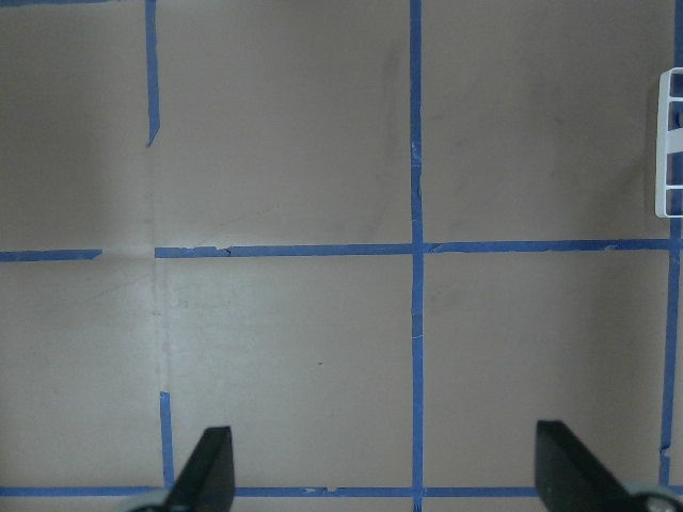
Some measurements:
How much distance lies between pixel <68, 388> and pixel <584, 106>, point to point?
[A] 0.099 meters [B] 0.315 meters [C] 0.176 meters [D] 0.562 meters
[D]
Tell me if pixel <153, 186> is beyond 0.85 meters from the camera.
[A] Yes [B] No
[B]
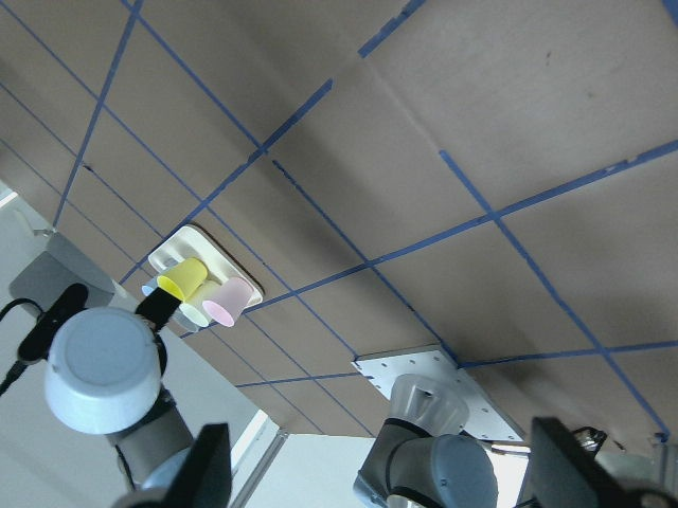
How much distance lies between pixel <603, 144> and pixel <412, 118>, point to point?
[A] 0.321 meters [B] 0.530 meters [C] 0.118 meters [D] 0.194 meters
[D]
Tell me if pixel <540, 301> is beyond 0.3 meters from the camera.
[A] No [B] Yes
[B]
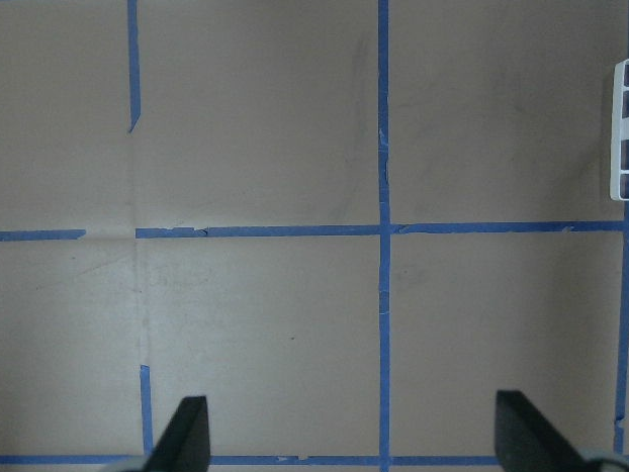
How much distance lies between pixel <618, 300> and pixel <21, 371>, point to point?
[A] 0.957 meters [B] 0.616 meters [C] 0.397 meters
[B]
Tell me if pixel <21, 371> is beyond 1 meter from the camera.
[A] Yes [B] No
[B]
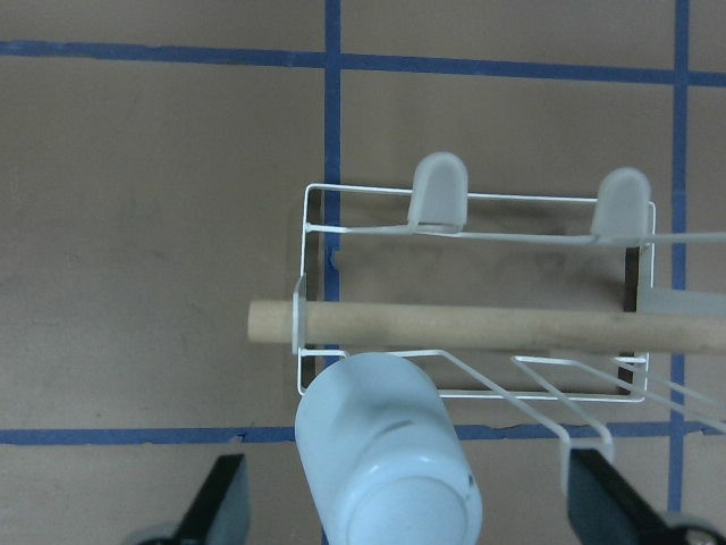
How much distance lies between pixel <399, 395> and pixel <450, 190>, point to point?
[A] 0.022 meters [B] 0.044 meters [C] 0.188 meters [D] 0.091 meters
[D]
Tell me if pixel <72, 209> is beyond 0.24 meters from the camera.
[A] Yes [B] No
[A]
